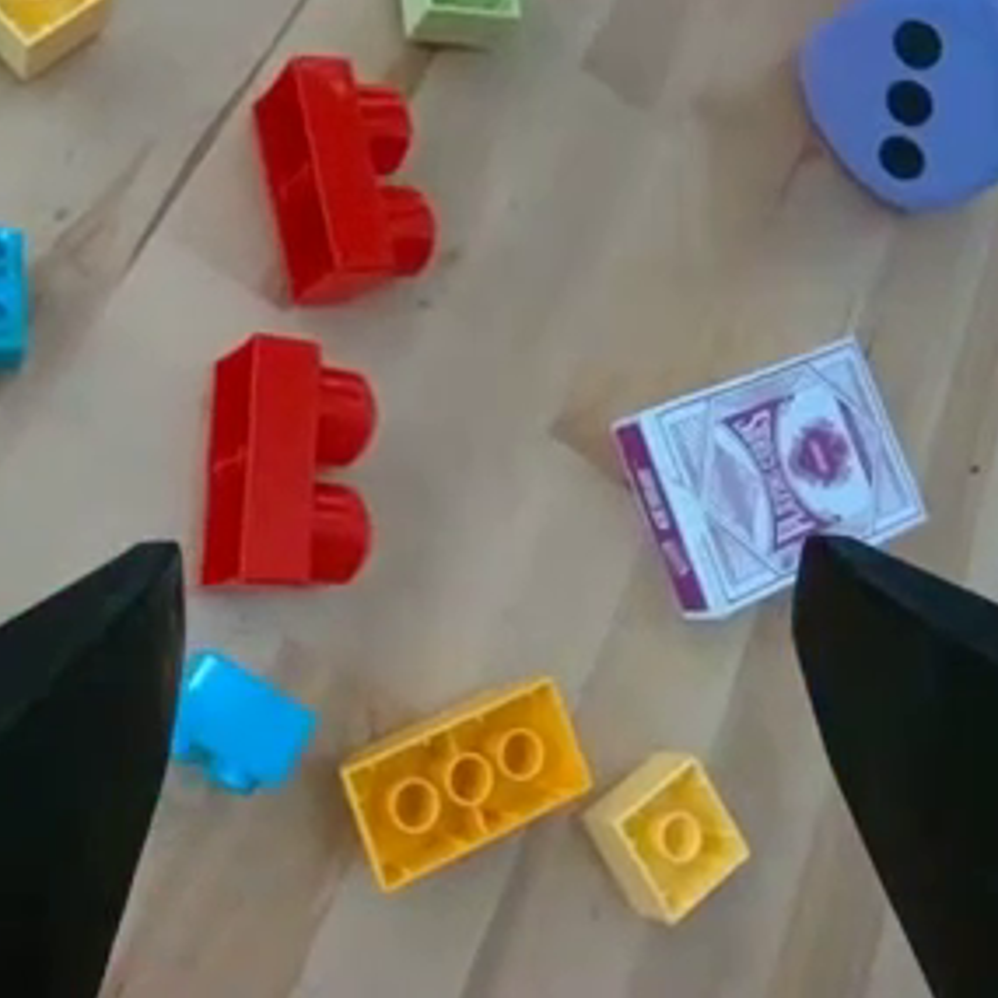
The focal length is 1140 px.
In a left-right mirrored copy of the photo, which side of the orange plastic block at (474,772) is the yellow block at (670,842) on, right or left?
Left
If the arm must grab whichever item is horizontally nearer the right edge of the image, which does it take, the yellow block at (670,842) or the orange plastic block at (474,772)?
The yellow block
